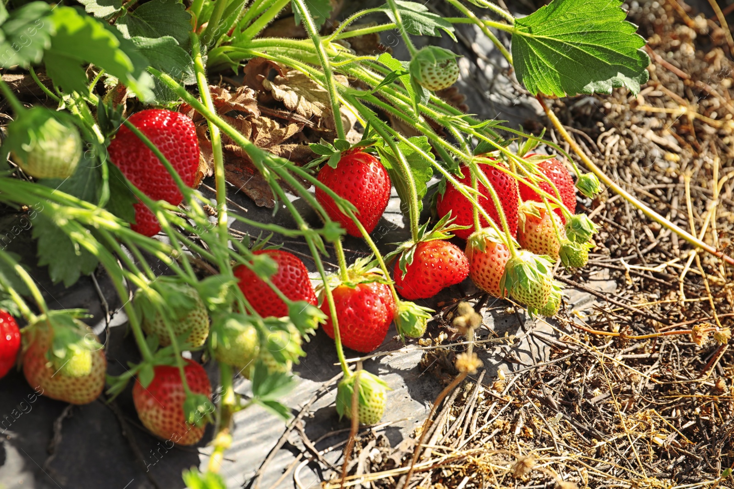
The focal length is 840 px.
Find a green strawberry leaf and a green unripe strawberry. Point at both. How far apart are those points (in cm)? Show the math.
Green strawberry leaf: pixel (93, 51), depth ≈ 27.9 cm
Green unripe strawberry: pixel (44, 144), depth ≈ 26.9 cm
Difference across the image ≈ 3.4 cm
Depth difference = 27.9 - 26.9 = 1.0 cm
Total distance = sqrt(difference across the image^2 + depth difference^2) = sqrt(3.4^2 + 1.0^2) = 3.5 cm
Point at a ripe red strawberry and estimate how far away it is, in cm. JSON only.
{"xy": [147, 161], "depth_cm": 32.9}
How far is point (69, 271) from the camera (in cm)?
31.2
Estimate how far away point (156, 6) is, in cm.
38.0
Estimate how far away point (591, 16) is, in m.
0.41
